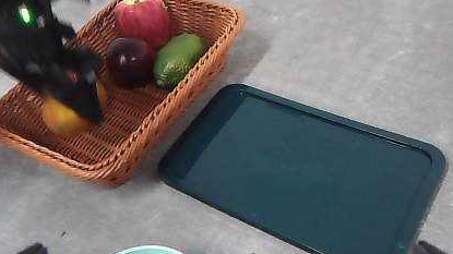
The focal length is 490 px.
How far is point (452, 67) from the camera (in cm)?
58.0
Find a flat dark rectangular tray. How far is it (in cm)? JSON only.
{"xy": [302, 178], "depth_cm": 50.4}
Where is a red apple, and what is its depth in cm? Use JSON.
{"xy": [145, 15], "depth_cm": 61.5}
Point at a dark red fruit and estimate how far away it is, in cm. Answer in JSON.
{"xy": [130, 58], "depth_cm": 57.9}
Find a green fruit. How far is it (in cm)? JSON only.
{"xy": [179, 58], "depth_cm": 57.2}
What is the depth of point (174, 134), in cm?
57.4
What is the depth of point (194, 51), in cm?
57.9
